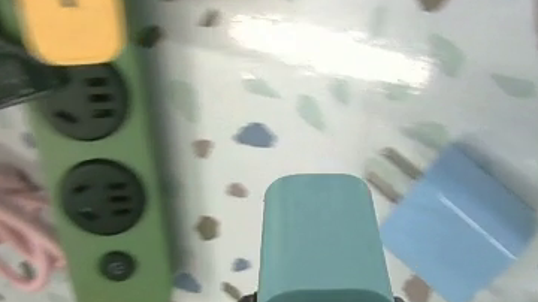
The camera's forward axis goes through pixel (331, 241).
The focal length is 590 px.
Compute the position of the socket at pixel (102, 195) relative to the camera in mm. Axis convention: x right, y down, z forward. [-99, -20, 254]
